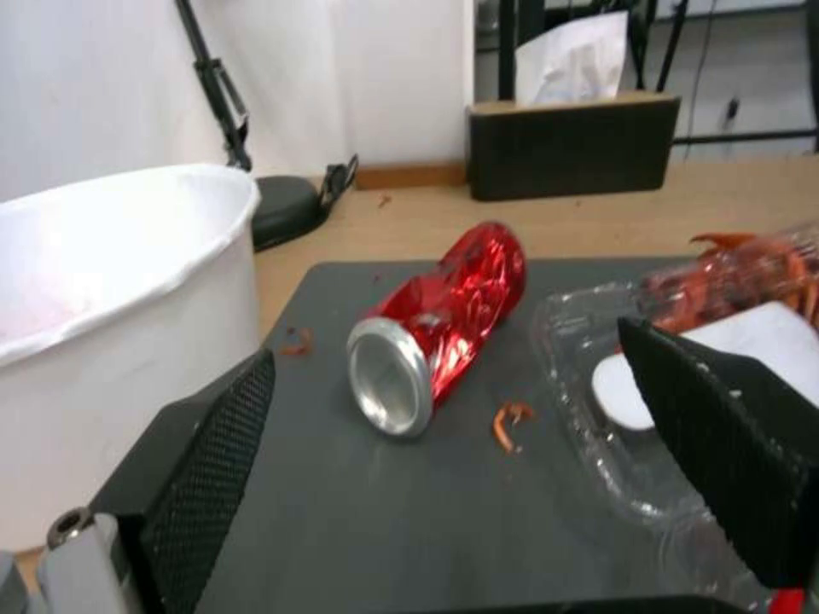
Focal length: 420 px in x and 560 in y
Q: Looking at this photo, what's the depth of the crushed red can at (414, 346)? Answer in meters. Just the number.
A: 0.246
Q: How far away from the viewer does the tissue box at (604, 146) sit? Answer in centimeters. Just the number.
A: 50.4
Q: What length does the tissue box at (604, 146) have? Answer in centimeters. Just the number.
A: 24.2
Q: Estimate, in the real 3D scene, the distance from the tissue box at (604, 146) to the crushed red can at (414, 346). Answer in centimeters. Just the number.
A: 38.7
